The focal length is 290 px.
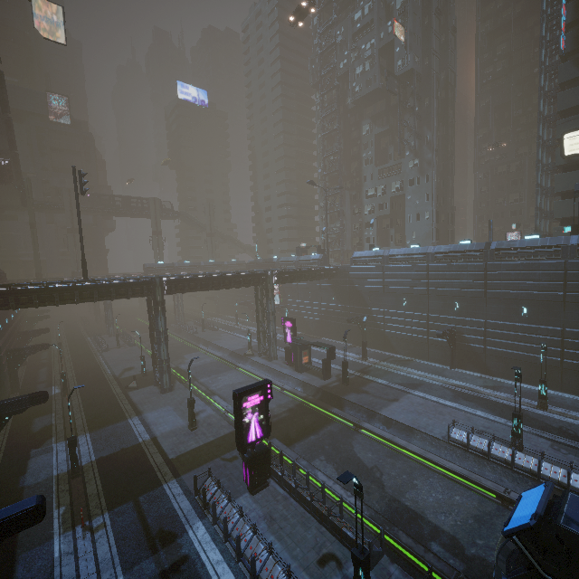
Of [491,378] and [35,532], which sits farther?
[491,378]

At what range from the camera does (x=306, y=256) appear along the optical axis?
5181 centimetres

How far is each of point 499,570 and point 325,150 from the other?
208ft

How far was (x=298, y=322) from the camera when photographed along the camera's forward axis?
54031mm

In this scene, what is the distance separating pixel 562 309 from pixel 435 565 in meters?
24.7

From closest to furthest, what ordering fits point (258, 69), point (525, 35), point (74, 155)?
point (525, 35), point (74, 155), point (258, 69)

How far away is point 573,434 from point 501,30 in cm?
7763

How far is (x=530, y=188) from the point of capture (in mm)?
56625

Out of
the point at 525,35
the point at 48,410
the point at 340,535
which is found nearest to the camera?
the point at 340,535

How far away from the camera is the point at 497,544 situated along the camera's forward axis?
1390cm

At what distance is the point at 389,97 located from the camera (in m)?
51.2

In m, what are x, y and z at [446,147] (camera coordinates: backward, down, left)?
(-50.28, -24.75, -27.26)

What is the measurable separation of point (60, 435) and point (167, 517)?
47.1 ft

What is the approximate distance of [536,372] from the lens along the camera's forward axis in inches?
1087

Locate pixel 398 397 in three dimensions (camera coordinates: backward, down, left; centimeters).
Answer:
(-2673, 998, -1007)

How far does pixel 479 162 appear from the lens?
6284 centimetres

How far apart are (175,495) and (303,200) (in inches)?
2872

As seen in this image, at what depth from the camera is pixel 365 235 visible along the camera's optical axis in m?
57.7

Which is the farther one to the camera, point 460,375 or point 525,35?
point 525,35

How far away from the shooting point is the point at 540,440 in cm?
1977

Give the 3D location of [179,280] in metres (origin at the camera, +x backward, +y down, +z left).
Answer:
(-29.62, -0.97, 11.25)

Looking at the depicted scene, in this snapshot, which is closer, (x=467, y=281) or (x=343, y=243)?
(x=467, y=281)

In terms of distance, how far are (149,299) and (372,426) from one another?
24537mm
